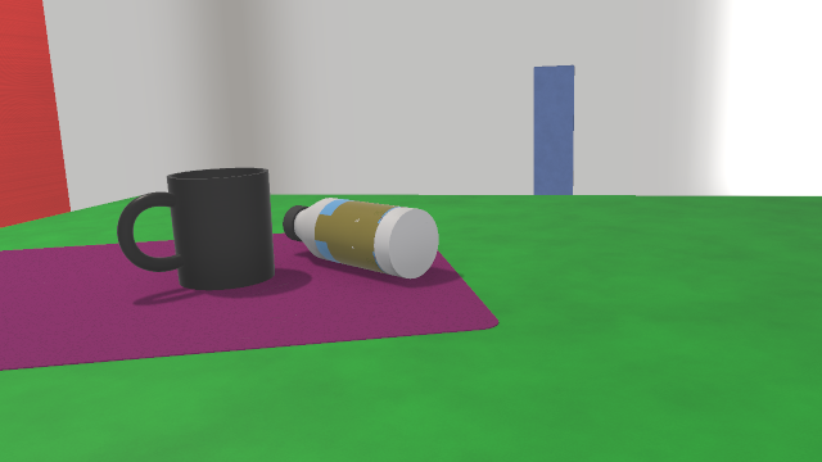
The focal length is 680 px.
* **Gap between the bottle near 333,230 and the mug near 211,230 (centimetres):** 2.7 cm
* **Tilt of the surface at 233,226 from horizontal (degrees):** 89 deg
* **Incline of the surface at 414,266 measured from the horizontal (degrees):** 90 deg
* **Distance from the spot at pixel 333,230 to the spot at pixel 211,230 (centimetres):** 8.8 cm
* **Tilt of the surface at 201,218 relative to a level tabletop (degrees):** 89 deg
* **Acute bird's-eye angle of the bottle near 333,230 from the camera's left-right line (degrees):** 45 deg
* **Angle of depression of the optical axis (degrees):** 11 deg
